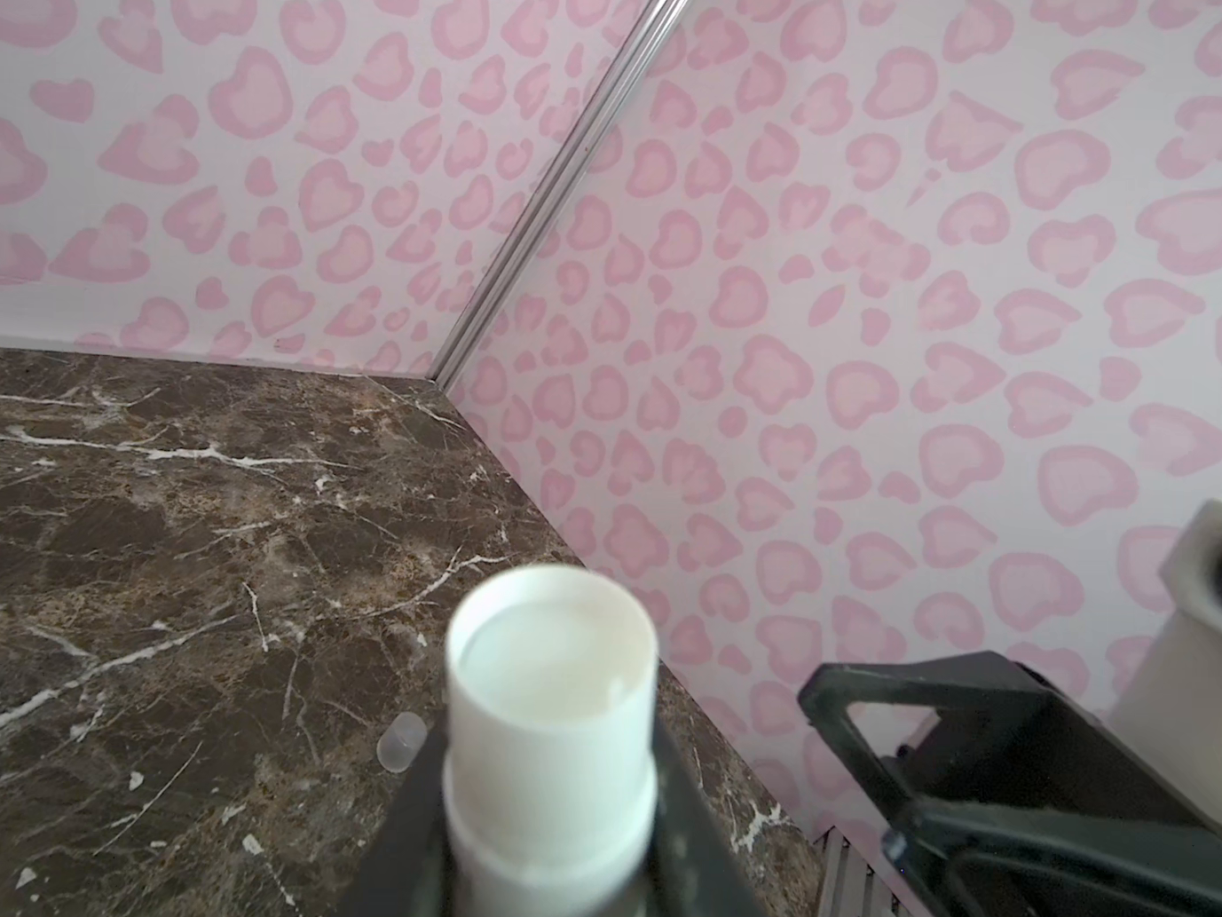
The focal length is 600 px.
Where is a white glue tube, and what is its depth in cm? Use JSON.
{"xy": [552, 636], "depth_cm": 6.6}
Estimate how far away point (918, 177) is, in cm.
63.3
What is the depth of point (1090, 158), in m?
0.563
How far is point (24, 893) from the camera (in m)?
0.257
